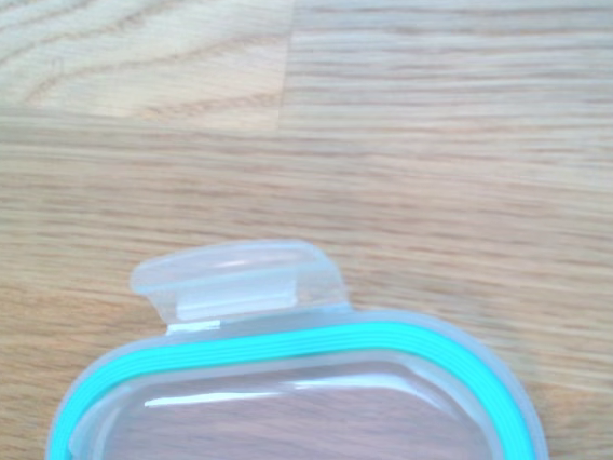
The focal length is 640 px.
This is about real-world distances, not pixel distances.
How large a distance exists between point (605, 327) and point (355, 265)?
0.060 m

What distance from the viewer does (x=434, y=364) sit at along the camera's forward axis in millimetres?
152

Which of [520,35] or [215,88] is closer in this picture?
[520,35]

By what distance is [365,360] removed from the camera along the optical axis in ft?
0.519

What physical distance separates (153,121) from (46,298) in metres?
0.059

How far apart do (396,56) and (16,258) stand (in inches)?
4.72

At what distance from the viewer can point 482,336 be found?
0.154m

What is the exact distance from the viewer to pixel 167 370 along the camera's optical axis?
169 mm

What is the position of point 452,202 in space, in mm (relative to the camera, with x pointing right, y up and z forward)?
(36, 7, 157)

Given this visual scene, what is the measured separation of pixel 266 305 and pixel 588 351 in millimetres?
77

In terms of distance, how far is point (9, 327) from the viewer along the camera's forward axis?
0.188 meters

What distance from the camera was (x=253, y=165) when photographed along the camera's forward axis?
0.558ft

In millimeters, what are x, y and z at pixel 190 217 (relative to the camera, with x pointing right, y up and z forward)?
(-31, 3, 175)

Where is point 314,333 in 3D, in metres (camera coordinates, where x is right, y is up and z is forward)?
(0.002, -0.025, 0.159)

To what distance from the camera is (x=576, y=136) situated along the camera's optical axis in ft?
0.491

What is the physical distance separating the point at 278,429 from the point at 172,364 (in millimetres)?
32

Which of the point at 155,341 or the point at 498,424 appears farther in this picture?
the point at 155,341

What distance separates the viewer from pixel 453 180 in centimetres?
15.7

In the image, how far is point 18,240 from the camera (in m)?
0.188

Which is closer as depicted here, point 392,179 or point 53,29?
point 392,179

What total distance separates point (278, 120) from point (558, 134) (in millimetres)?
69
